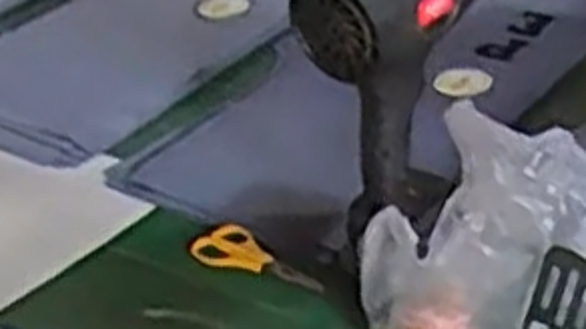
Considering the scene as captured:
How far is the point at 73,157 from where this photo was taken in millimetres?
1297

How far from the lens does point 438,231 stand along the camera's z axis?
2.982ft

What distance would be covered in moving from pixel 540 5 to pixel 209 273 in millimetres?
499

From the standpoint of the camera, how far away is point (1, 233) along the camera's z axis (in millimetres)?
1400

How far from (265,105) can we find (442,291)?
415 mm

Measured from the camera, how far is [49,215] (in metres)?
1.419

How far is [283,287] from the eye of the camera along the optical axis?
1.050m

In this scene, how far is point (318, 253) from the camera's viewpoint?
3.519 feet

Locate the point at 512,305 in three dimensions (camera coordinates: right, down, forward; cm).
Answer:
(15.4, 9.9, 92.0)

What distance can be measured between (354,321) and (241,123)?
32.9 centimetres

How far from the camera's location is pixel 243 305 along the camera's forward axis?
3.366 feet

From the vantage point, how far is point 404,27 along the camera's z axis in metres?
0.878

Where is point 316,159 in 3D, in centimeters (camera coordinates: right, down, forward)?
(2.1, -0.4, 118.8)

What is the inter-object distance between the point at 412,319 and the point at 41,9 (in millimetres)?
772

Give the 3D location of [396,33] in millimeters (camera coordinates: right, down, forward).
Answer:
(68, -87, 875)

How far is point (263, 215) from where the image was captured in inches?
45.04
